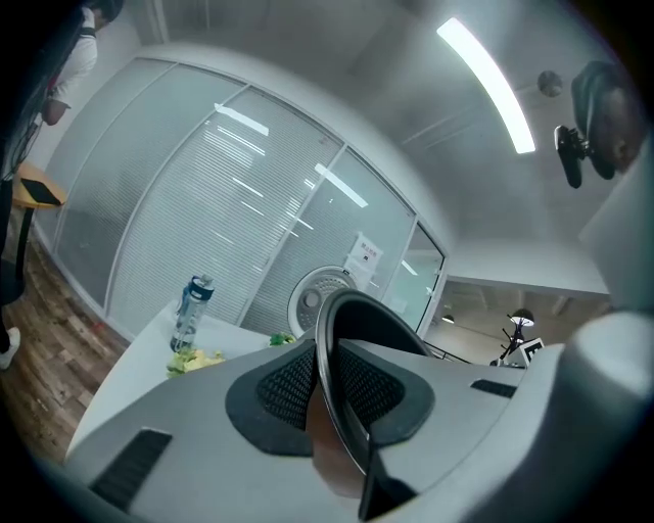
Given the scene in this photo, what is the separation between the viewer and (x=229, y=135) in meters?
0.87

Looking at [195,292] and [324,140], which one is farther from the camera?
[324,140]

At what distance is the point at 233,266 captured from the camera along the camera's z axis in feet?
3.17

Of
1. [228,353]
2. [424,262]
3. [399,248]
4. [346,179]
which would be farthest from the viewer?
[424,262]

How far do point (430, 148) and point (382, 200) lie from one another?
109.5cm

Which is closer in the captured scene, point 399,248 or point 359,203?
point 359,203

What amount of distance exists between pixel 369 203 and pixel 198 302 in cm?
144.1

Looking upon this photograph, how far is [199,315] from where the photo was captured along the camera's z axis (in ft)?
1.21

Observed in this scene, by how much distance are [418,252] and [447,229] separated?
0.71 meters

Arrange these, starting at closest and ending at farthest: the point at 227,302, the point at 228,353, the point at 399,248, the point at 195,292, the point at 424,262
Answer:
the point at 195,292, the point at 228,353, the point at 227,302, the point at 399,248, the point at 424,262

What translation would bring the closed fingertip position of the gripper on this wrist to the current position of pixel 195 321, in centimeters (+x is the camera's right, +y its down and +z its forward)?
(-40.1, 12.3, 25.4)

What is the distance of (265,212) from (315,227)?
39.0cm

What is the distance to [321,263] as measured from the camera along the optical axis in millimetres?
1223

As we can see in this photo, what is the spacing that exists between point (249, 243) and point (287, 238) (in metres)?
0.27

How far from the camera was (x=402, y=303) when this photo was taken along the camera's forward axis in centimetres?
174.9

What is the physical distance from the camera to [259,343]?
67.2cm

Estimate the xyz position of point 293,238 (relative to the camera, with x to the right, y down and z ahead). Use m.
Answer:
(-0.246, -0.180, 1.125)

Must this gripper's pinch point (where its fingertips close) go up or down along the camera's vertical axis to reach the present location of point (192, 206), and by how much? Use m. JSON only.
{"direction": "up", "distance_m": 0.437}

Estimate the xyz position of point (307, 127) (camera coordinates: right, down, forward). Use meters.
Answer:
(-0.176, -1.212, 1.109)

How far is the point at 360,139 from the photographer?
4.328ft

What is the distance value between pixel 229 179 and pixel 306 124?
84.9 cm

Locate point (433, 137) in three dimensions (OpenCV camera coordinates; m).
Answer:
(1.246, -1.464, 1.283)

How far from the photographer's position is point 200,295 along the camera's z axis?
35.5 cm

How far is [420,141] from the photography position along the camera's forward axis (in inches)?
55.80

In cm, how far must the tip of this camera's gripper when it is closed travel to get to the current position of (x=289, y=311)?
32.7

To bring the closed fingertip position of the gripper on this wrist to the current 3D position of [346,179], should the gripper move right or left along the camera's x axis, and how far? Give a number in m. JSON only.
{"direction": "right", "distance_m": 0.172}

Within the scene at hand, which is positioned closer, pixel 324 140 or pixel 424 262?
pixel 324 140
